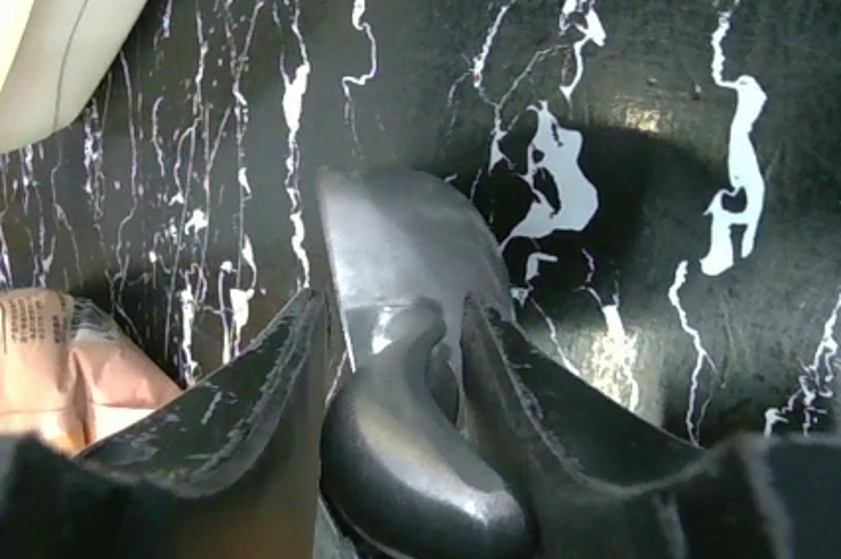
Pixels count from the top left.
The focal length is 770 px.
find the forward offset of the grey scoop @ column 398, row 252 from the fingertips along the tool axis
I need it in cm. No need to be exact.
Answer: around 2 cm
